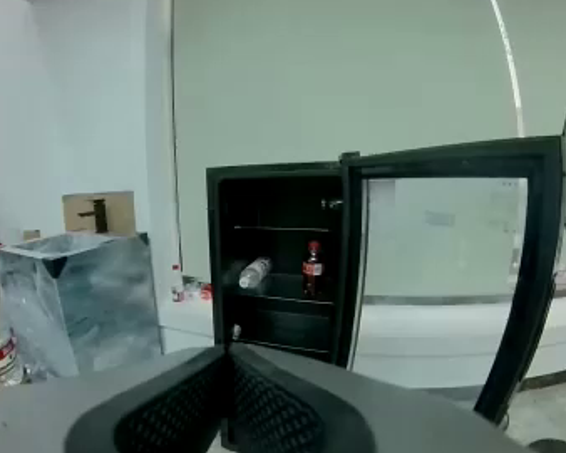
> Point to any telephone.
I can't spot any telephone.
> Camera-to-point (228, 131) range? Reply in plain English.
The image puts point (228, 131) at a depth of 1250mm.
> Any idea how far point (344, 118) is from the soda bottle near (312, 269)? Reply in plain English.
The segment joining point (344, 118) and the soda bottle near (312, 269) has a length of 777mm.
